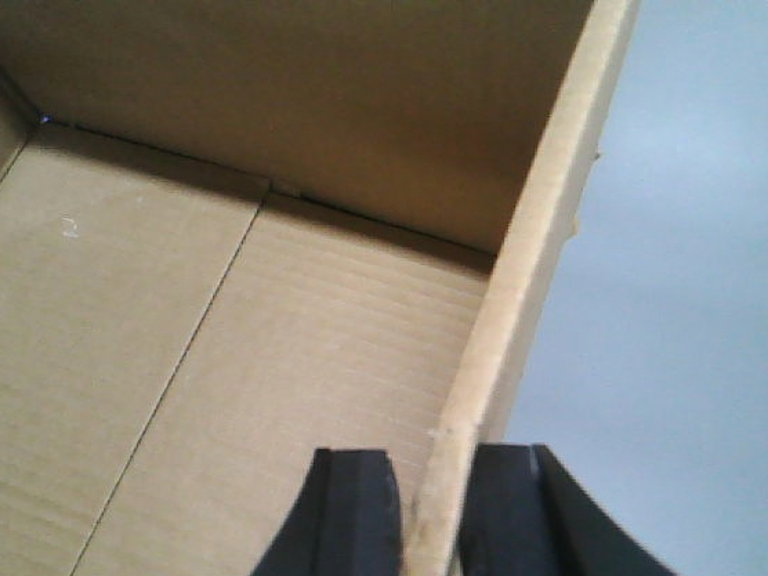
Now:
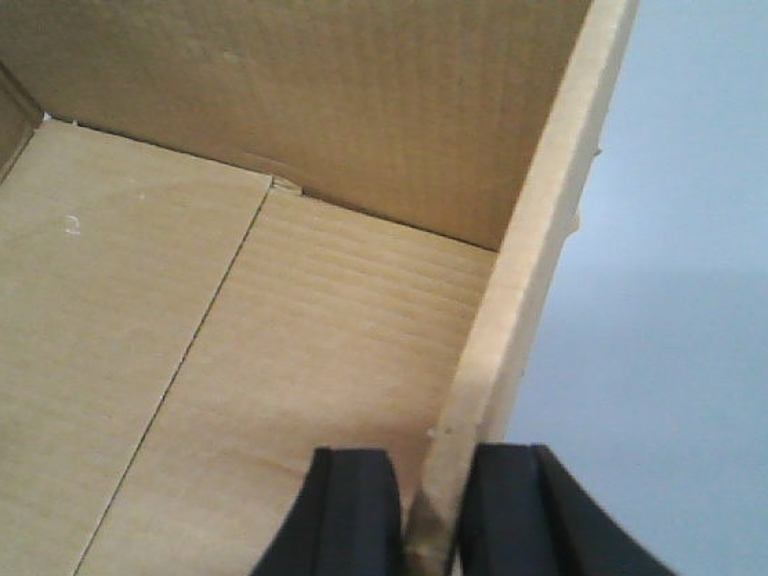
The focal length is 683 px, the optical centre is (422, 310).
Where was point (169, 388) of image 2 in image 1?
[165, 392]
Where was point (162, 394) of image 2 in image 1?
[158, 398]
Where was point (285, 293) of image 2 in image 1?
[282, 296]
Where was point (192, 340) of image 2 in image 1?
[188, 344]
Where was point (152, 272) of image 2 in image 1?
[148, 275]
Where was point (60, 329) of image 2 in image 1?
[55, 332]
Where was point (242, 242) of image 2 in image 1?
[239, 245]
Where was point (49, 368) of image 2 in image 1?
[44, 371]
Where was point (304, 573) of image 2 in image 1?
on the gripper
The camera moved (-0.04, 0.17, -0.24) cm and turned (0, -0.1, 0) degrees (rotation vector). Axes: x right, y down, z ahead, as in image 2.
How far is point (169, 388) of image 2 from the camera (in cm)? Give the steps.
In image 1: (165, 392)
Lens distortion: small
Corrected for the turn = (165, 392) rotated by (0, 0.1, 0) degrees = (166, 392)
Parallax in y = 392 − 388 = 4 px, too small to triangulate
Depth by eye ≈ 32.1 cm
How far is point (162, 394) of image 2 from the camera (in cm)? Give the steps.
In image 1: (158, 398)
Lens distortion: small
Corrected for the turn = (158, 398) rotated by (0, 0.1, 0) degrees = (159, 398)
Parallax in y = 398 − 394 = 4 px, too small to triangulate
Depth by eye ≈ 31.9 cm
